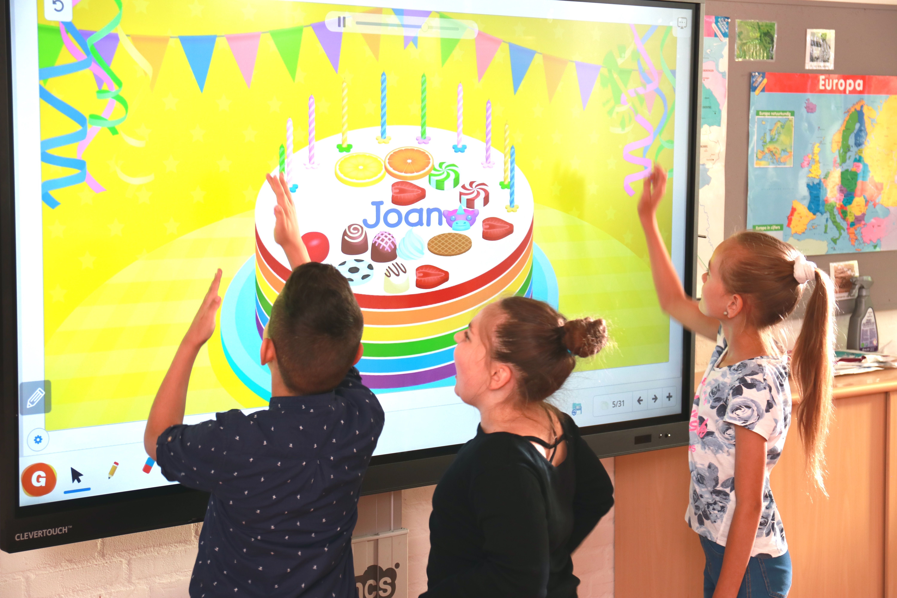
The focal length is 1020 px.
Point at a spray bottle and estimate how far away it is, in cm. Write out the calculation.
Location: (863, 318)
Endpoints: (863, 276), (863, 350)
Size in pixels = 350 - 276 = 74 px
Actual size: about 25.0 cm
Distance from the camera = focal length * actual size / size in pixels = 1020 * 25.0 / 74 = 344.6 cm
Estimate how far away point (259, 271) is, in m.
2.344
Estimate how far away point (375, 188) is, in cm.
244.1
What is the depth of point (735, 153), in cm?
322.4
